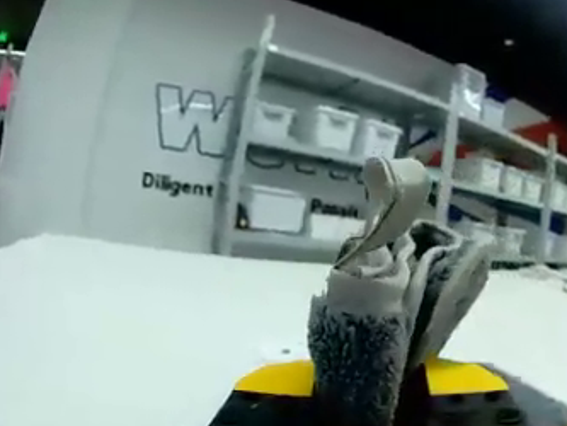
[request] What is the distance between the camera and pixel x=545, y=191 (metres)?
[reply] Maybe 2.929 metres.
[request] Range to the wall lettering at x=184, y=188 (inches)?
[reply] Depth: 99.9 inches.
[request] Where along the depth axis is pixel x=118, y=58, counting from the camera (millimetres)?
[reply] About 2290 millimetres from the camera.
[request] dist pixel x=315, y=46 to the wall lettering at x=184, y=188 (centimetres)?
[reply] About 155.4 centimetres apart.
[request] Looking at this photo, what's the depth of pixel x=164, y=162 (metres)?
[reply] Pixel x=164, y=162 sits about 2.473 metres away.
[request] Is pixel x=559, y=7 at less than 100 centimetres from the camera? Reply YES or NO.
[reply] NO.
